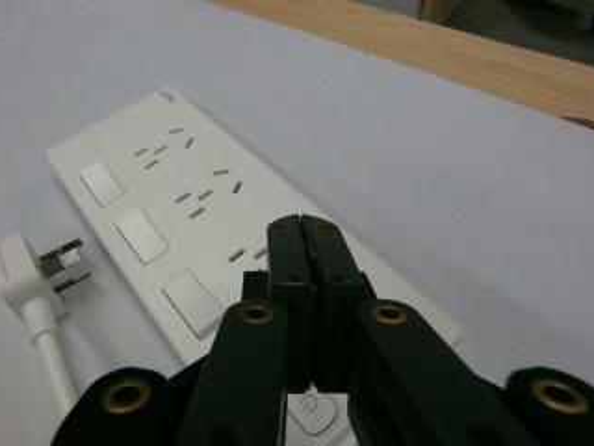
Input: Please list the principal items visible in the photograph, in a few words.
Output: Power strip, plug with cable, black gripper, table.
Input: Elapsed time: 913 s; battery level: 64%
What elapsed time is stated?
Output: 913 s
Input: Let me check the distance from point 171,166 to point 36,391. (Unit: meters) Just the number.
Output: 0.119
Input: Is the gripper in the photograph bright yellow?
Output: No, the gripper is black.
Input: What distance separates the strip at 179,210 from the camera? (Unit: meters) Just the number.
Output: 0.187
Input: Based on this photo, what's the distance between the strip at 179,210 and point 60,77? (Unit: meters) Just the number.
Output: 0.206
Input: Let me check the distance from point 561,158 to point 121,419. (Unit: meters) Just the number.
Output: 0.251
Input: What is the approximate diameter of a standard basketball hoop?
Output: A standard basketball hoop is approximately 46 centimetres (18 inches) in diameter.
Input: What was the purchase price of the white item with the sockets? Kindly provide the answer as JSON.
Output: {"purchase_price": null, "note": "The price cannot be determined from the photograph."}
